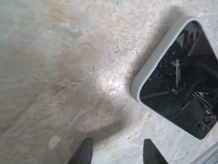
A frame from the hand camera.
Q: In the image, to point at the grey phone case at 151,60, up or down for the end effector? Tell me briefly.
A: Nudge it up.
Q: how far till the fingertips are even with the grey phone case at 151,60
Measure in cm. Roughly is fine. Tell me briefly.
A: Roughly 3 cm ahead of the tips.
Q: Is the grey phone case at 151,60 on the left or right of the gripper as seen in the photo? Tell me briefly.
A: Should be right.
